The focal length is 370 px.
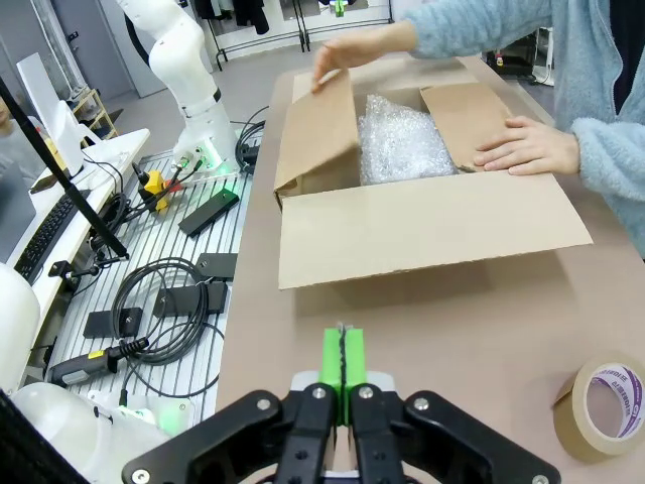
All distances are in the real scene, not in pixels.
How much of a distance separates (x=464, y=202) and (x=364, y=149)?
19.7cm

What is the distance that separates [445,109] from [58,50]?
3820mm

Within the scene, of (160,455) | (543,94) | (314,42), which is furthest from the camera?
(314,42)

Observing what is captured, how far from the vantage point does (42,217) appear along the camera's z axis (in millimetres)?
907

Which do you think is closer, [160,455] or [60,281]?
[160,455]

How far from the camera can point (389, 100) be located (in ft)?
1.903

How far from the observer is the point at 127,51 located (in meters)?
3.582

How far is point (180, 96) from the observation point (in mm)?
781

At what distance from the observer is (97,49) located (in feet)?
12.079

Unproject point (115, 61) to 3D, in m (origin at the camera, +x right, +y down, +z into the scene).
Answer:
(-2.837, -2.580, 3.854)

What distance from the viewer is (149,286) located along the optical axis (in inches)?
28.05

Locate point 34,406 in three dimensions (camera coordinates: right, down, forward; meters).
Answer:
(-0.304, 0.166, 0.263)

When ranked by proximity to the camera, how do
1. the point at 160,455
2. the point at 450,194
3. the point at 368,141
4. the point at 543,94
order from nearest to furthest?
the point at 160,455
the point at 450,194
the point at 368,141
the point at 543,94

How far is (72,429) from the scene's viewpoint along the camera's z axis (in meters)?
0.292

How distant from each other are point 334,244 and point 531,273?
10.35 inches

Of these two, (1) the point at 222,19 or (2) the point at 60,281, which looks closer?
(2) the point at 60,281

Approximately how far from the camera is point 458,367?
1.160 feet

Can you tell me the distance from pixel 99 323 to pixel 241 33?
165.26 inches

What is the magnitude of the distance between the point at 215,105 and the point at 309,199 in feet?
1.940

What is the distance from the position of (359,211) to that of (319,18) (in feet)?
13.861

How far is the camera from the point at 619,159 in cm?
32.5

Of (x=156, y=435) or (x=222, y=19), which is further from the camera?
(x=222, y=19)

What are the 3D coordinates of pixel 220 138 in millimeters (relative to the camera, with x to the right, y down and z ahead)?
(-271, -293, 893)
